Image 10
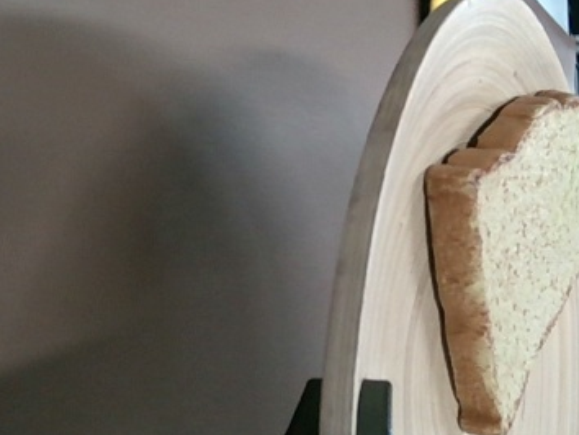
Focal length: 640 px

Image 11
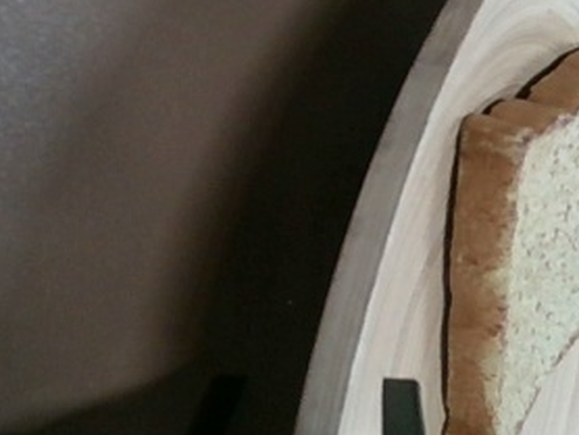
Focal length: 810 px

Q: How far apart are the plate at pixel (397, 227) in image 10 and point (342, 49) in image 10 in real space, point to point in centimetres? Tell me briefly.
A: approx 24.0 cm
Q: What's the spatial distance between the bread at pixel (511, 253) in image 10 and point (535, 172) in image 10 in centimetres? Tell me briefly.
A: 3.9 cm
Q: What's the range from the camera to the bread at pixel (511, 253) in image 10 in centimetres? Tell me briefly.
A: 22.8 cm from the camera.
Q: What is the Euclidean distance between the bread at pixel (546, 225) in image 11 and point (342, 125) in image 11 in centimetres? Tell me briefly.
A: Somewhere around 8.1 cm.
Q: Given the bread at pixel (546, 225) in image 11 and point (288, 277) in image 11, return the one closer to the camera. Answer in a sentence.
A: It's point (288, 277) in image 11.
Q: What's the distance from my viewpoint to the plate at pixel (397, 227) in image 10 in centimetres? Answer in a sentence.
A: I'd say 19.6 cm.
